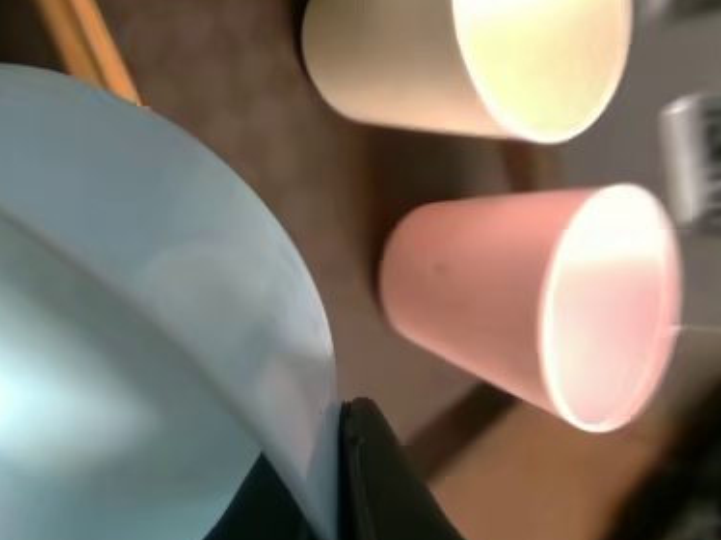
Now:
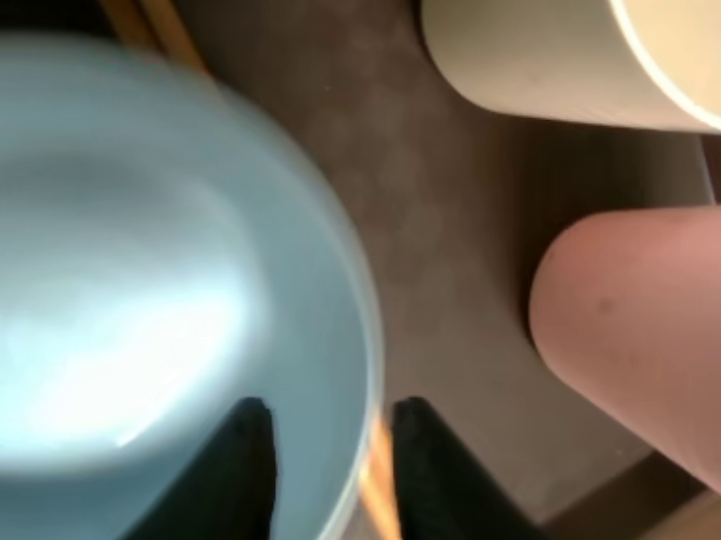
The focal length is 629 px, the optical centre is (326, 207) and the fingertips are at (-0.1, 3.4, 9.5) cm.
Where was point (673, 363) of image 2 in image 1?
[490, 304]
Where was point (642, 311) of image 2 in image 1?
[466, 270]
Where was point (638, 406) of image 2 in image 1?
[467, 341]
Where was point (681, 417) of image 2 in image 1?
[496, 342]
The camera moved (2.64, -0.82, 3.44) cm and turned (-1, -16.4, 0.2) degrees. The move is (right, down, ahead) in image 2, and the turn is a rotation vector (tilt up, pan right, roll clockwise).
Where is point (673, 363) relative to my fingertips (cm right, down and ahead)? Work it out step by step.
In image 1: (490, 304)
Lens distortion: small
With the camera's turn undone = (490, 304) rotated by (1, 16.4, -0.2) degrees = (704, 303)
Disparity in y = 303 − 363 = -60 px
Pixels from centre = 303 − 207 = 96 px
Depth = (focal length × move down − pixels from centre × move ahead) / disparity = (629 × (-0.82) − 96 × 3.44) / (-60) = (-515.78 − 330.24) / (-60) = -846.02 / (-60) = 14.1 cm
Right of the camera = (x − centre x) × depth / focal length = (673 − 326) × 14.1 / 629 = 7.8 cm
Down from the camera = (y − centre y) × depth / focal length = (363 − 207) × 14.1 / 629 = 3.5 cm
From the fingertips = (right, down, depth) − fingertips = (7.8, 3.5, 14.1) − (-0.1, 3.4, 9.5) = (7.9, 0.1, 4.6) cm
Between the fingers? no
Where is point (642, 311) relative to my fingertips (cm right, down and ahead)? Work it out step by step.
In image 1: (466, 270)
Lens distortion: small
With the camera's turn undone = (466, 270) rotated by (1, 16.4, -0.2) degrees = (674, 265)
Disparity in y = 265 − 311 = -46 px
Pixels from centre = 265 − 207 = 58 px
Depth = (focal length × move down − pixels from centre × move ahead) / disparity = (629 × (-0.82) − 58 × 3.44) / (-46) = (-515.78 − 199.52) / (-46) = -715.3 / (-46) = 15.5 cm
Right of the camera = (x − centre x) × depth / focal length = (642 − 326) × 15.5 / 629 = 7.8 cm
Down from the camera = (y − centre y) × depth / focal length = (311 − 207) × 15.5 / 629 = 2.6 cm
From the fingertips = (right, down, depth) − fingertips = (7.8, 2.6, 15.5) − (-0.1, 3.4, 9.5) = (7.9, -0.8, 6.0) cm
Between the fingers? no
